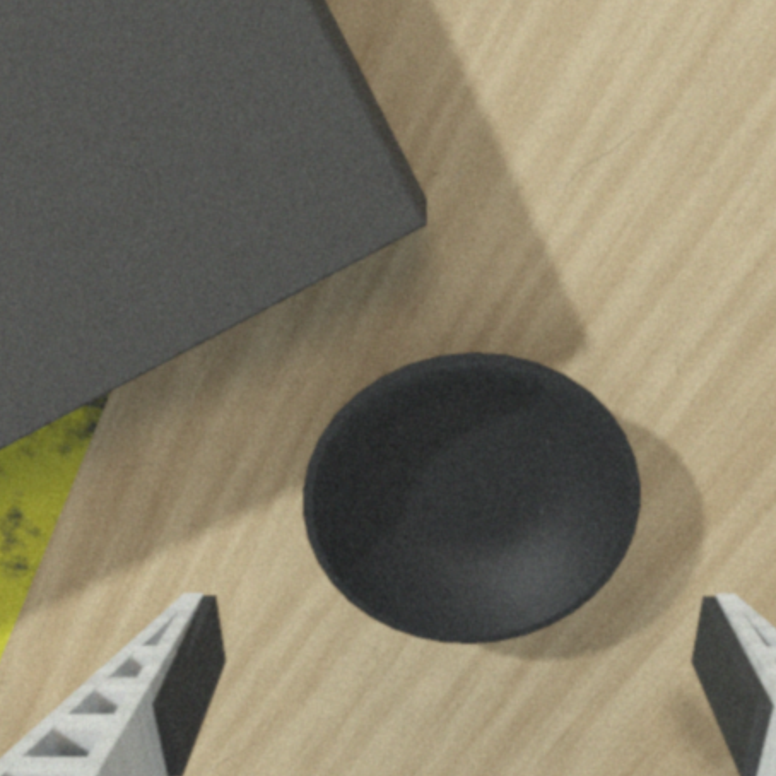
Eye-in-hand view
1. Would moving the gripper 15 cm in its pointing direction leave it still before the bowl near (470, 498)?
No.
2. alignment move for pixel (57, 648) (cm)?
Left: 14.4 cm; down: 10.1 cm.
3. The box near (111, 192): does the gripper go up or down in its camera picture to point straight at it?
Up.
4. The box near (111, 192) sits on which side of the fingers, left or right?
Left.
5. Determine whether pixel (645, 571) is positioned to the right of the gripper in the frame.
Yes.
